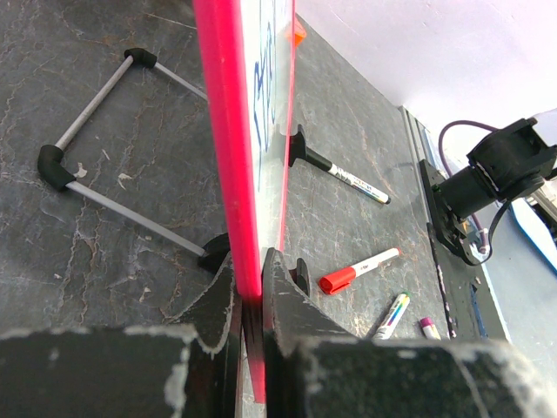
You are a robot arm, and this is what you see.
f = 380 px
Query: Determine whether the spot at (470, 226) is located at a distance greater than 0.4m from the camera. Write 1 for yes and 0 for no.
Result: 1
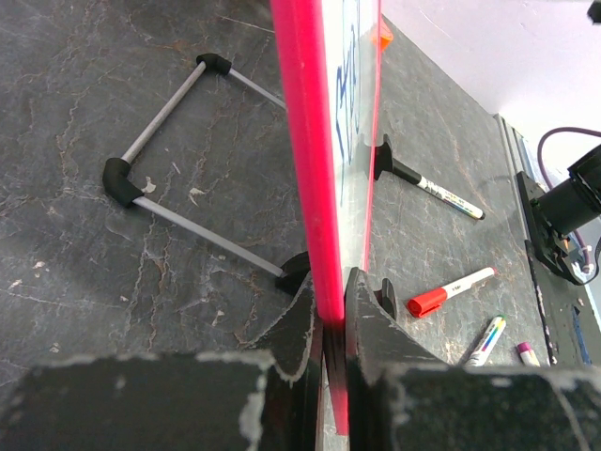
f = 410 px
Query: Determine whether the spot at (402, 169) is located at a distance greater than 0.19m from the camera. Write 1 for yes and 0 for no.
Result: 1
